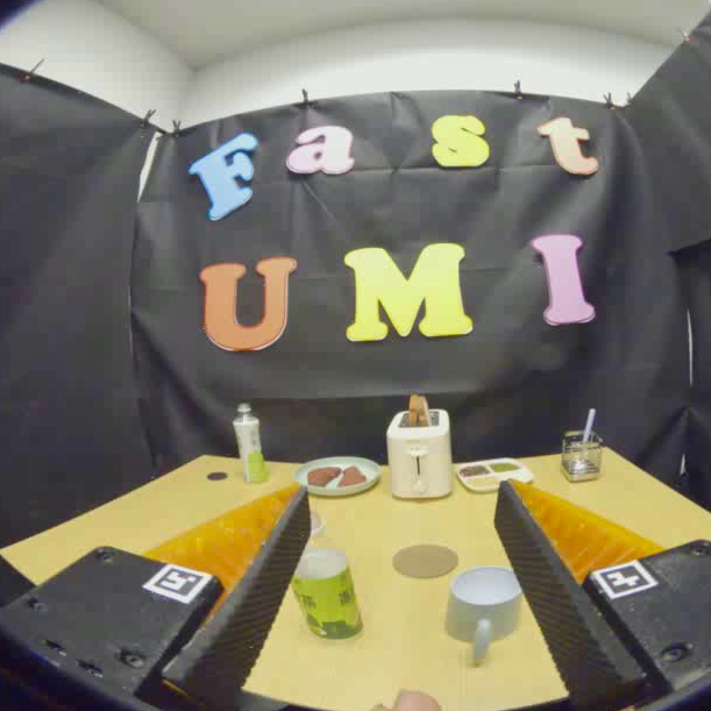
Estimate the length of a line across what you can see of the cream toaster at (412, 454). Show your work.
Physical span: about 11.9 cm
Edge pixels: (387, 457), (450, 452)
Span in pixels = sqrt((450 - 387)^2 + (457 - 452)^2) = 63 px
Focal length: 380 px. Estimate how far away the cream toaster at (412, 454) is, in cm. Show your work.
Distance from the camera = focal length * physical span / span in pixels = 380 * 11.9 / 63 = 71.8 cm
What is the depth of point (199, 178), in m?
1.090
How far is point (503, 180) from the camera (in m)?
1.027
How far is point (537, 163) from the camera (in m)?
1.018
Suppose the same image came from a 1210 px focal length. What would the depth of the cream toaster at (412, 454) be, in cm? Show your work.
Distance from the camera = focal length * physical span / span in pixels = 1210 * 11.9 / 63 = 228.6 cm
